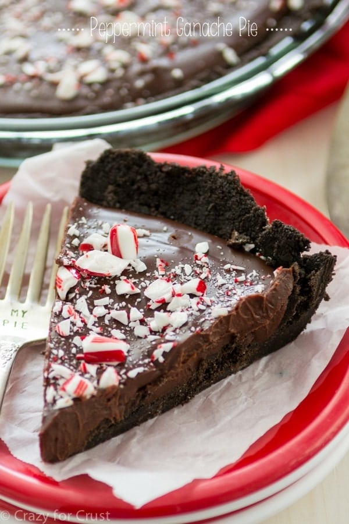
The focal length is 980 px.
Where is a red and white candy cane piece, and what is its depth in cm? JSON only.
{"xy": [101, 264], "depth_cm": 33.6}
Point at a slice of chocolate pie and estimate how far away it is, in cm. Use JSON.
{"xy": [166, 294], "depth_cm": 32.7}
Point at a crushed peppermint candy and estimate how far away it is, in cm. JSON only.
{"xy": [104, 349], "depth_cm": 31.0}
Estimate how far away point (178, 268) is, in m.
0.338
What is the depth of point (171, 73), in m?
0.442
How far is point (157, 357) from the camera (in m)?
0.311
